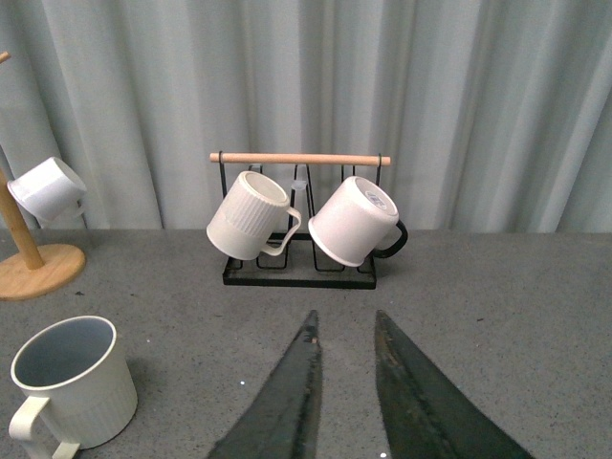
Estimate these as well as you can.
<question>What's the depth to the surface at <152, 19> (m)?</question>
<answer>0.530</answer>
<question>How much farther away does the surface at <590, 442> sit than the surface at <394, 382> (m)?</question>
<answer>0.278</answer>
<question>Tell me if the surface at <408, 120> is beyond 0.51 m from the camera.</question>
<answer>yep</answer>
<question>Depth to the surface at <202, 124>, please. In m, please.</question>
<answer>0.596</answer>
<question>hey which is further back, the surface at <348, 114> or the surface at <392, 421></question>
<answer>surface at <348, 114></answer>
